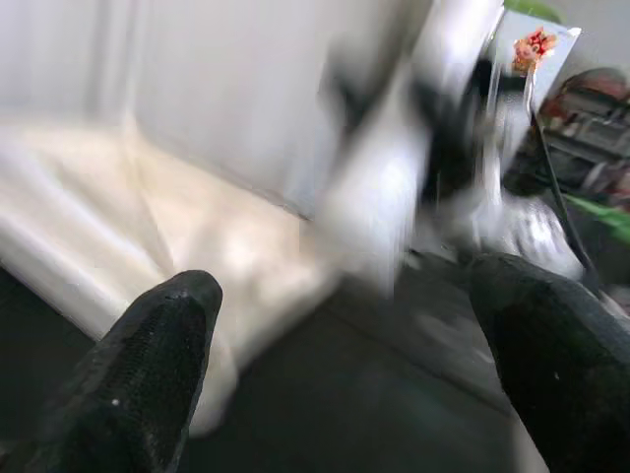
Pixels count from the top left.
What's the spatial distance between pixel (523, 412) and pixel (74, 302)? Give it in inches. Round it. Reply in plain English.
I get 14 inches.
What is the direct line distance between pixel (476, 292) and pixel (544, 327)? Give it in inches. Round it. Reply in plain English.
It comes to 1 inch.
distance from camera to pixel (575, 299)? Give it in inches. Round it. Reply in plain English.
Close to 3 inches.
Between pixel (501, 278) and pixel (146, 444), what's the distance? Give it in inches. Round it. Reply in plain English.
Roughly 3 inches in a straight line.
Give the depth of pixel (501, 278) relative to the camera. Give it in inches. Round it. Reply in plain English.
3 inches from the camera.
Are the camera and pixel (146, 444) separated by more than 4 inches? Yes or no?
No.
